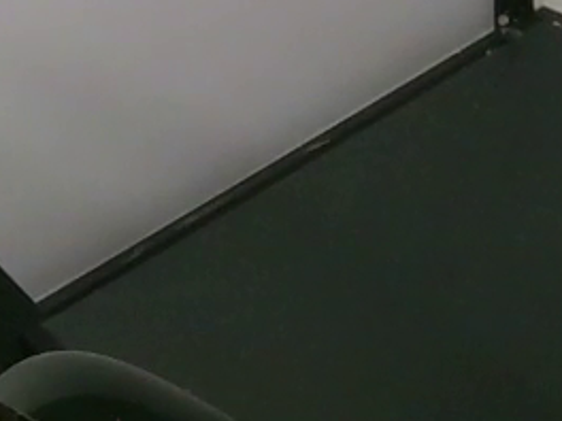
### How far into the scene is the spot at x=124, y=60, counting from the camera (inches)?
28.4in

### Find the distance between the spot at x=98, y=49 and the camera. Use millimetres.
701mm

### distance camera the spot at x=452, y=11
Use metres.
0.926m

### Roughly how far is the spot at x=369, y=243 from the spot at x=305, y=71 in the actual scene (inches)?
8.2in

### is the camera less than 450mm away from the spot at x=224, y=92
Nope

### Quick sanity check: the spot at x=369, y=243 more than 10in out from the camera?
Yep

